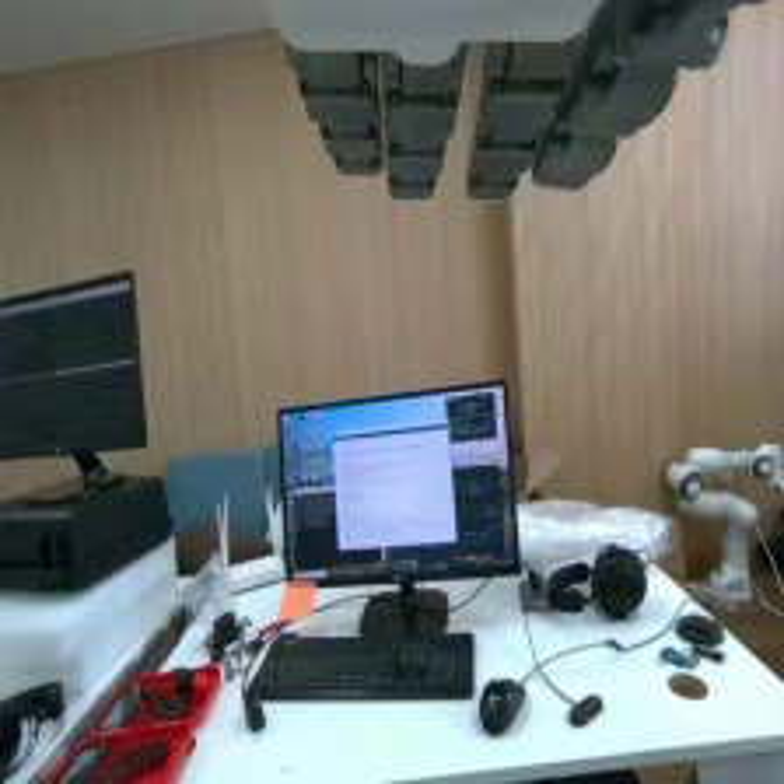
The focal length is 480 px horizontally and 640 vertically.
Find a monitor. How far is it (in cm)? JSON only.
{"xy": [397, 484], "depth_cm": 110.1}
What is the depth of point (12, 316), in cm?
128.1
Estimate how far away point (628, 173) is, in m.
2.59
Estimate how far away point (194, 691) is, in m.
0.93
